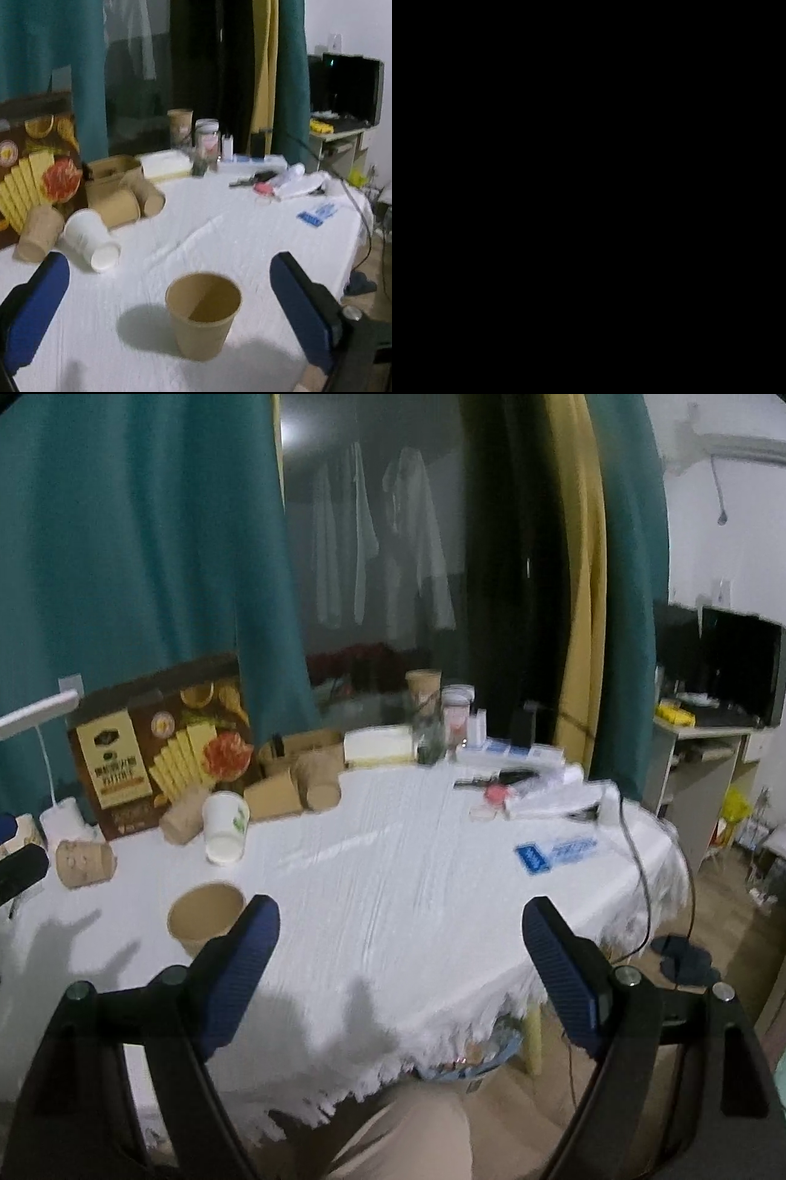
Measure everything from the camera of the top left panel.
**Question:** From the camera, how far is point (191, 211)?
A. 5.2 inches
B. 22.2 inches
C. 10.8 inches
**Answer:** B.

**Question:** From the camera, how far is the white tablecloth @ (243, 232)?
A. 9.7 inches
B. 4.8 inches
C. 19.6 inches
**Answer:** C.

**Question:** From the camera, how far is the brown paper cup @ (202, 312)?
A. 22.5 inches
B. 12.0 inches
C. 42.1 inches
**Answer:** B.

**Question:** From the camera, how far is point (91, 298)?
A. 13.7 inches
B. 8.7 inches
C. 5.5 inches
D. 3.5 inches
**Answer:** A.

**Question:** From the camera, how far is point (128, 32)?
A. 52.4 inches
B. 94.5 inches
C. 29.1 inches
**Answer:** A.

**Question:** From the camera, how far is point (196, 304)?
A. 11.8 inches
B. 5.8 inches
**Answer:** A.

